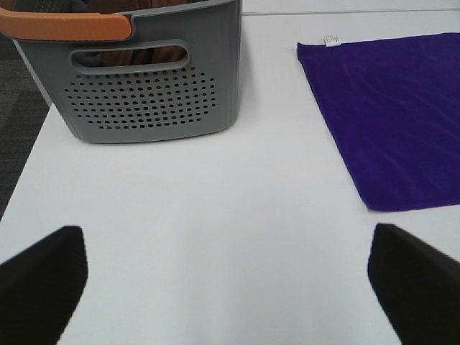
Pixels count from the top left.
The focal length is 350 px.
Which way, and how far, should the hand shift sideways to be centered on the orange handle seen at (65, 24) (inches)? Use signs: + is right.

-5.7

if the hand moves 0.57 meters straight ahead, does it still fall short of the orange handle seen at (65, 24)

nope

